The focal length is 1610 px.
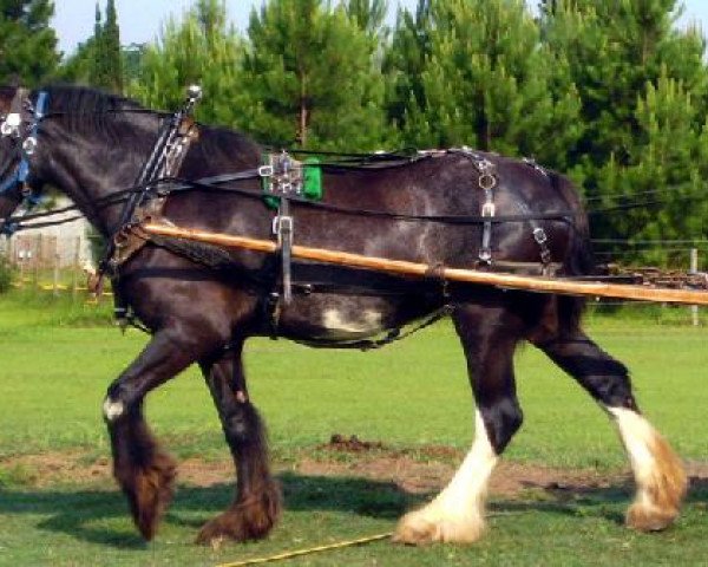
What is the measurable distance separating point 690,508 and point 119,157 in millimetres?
4082

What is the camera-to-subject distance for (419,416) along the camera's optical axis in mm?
17500

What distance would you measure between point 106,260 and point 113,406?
850 millimetres

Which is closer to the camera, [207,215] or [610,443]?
[207,215]

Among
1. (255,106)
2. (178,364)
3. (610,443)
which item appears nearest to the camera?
(178,364)

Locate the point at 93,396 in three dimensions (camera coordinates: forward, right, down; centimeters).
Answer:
(1989, -321, 139)

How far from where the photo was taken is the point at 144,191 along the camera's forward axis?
30.0ft

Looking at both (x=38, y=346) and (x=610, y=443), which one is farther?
(x=38, y=346)

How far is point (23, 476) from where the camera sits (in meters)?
11.9

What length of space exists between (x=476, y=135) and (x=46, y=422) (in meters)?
23.5

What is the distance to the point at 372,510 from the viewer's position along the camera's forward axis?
10148 millimetres

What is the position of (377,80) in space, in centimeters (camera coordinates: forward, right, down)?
(4134, 59, -519)

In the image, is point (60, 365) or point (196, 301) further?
point (60, 365)

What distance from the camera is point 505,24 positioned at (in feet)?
128

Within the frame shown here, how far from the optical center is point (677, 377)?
22.5m

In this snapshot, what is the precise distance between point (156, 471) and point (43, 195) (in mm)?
1891

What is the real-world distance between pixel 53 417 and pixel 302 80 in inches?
887

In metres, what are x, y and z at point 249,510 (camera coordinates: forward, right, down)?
(9.23, -0.60, 1.30)

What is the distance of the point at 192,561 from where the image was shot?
855cm

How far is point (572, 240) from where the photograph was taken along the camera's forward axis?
9477 mm

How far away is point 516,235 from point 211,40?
32621 millimetres

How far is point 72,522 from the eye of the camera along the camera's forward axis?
9781 millimetres

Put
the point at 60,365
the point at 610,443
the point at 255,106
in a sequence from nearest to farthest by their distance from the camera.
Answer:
the point at 610,443 < the point at 60,365 < the point at 255,106
